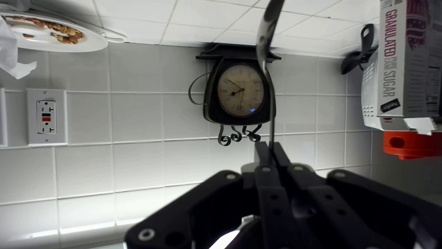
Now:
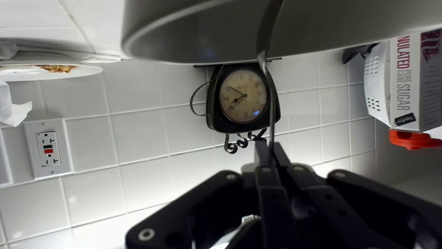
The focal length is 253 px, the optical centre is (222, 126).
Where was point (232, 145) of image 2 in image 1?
[225, 137]
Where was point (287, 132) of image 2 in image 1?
[282, 134]
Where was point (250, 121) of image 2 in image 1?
[245, 115]
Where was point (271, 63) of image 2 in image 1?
[271, 64]
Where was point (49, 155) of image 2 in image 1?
[46, 123]
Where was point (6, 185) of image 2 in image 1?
[0, 147]
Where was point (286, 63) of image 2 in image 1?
[285, 66]
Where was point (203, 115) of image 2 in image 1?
[200, 104]
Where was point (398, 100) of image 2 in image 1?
[384, 87]
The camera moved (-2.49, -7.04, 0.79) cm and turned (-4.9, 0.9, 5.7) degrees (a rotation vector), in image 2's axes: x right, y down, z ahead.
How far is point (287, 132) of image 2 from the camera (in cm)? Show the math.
Same point in image 1: (282, 134)
Lens distortion: small
With the camera's turn undone = (282, 134) rotated by (4.9, -0.9, -5.7) degrees = (277, 107)
Shift in y = 107 - 132 = -25 px
Pixels from centre = 107 - 126 = -19 px
Depth = (focal length * move down - pixels from centre * move ahead) / shift = (253 * (-7.04) - (-19) * 0.79) / (-25) = (-1781.12 - (-15.01)) / (-25) = -1766.11 / (-25) = 70.6 cm
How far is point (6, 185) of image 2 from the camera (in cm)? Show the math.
Same point in image 1: (0, 147)
Lens distortion: small
With the camera's turn undone = (0, 147) rotated by (4.9, -0.9, -5.7) degrees = (-3, 148)
Shift in y = 148 - 185 = -37 px
Pixels from centre = 148 - 126 = 22 px
Depth = (focal length * move down - pixels from centre * move ahead) / shift = (253 * (-7.04) - 22 * 0.79) / (-37) = (-1781.12 - 17.38) / (-37) = -1798.5 / (-37) = 48.6 cm
